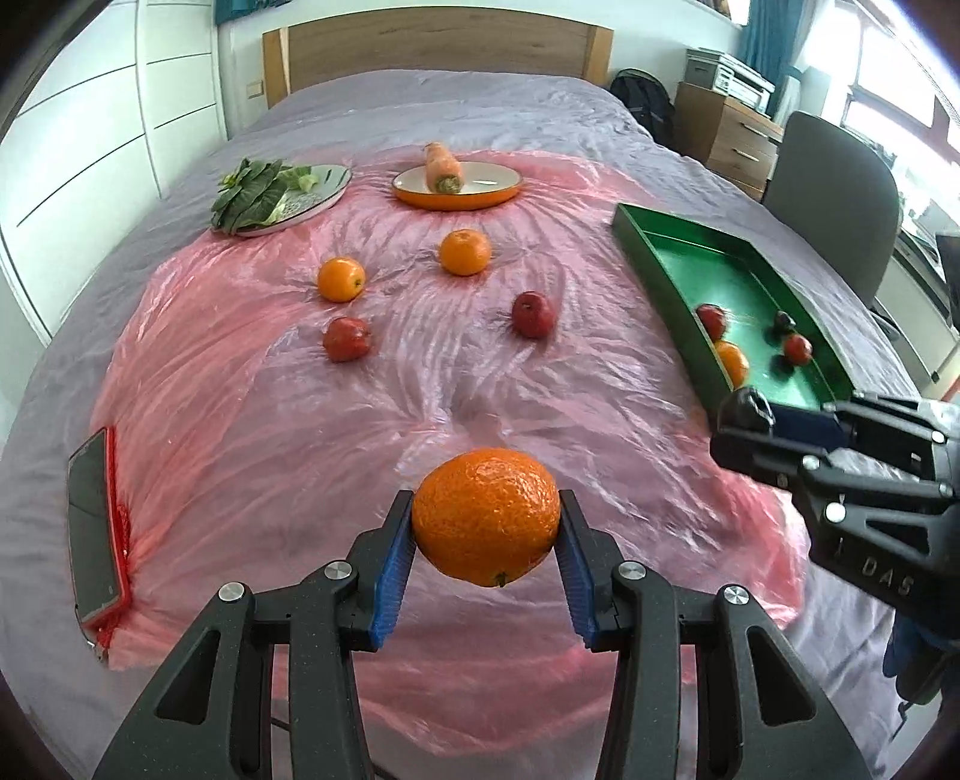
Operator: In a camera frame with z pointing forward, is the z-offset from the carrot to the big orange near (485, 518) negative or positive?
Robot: Negative.
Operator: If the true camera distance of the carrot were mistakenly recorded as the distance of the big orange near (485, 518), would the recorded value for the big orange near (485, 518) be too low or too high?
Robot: Too high.
